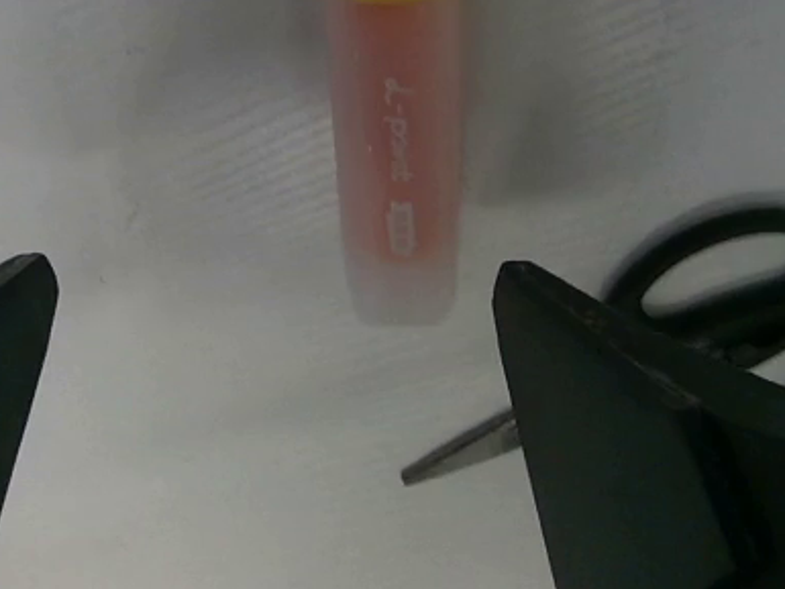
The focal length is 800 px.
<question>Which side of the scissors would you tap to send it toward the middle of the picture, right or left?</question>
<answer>right</answer>
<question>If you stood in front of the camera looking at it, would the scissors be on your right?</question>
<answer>no</answer>
